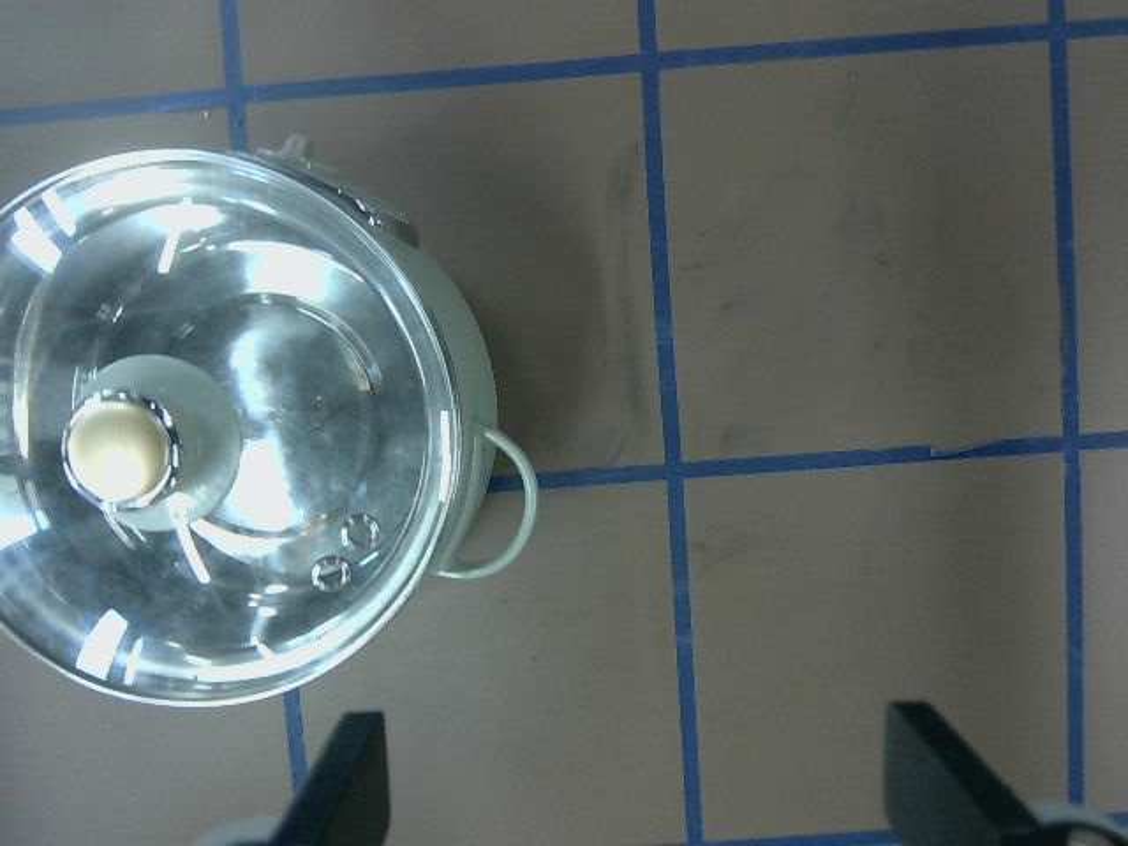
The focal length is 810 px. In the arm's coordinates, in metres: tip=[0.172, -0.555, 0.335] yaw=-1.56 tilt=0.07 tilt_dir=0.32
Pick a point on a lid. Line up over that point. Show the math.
Lid: at (230, 415)
Where the gripper would land: (602, 505)
Gap right in the picture ≈ -0.151 m
Gap up in the picture ≈ 0.060 m
Picture right, in the arm's axes = (cos(yaw), sin(yaw)) = (cos(-1.56), sin(-1.56)) = (0.011, -1.000)
Picture up, in the arm's axes = (-sin(yaw), cos(yaw)) = (1.000, 0.011)
Move = gap right × picture right + gap up × picture up = -0.151 × (0.011, -1.000) + 0.060 × (1.000, 0.011) = (0.058, 0.152) m
New position = tip + move = (0.172, -0.555) + (0.058, 0.152) = (0.230, -0.403) m
Distance to move = √(0.058² + 0.152²) = 0.163 m
Already lined up (within 0.02 m)? 0.163 ≥ 0.02, so no
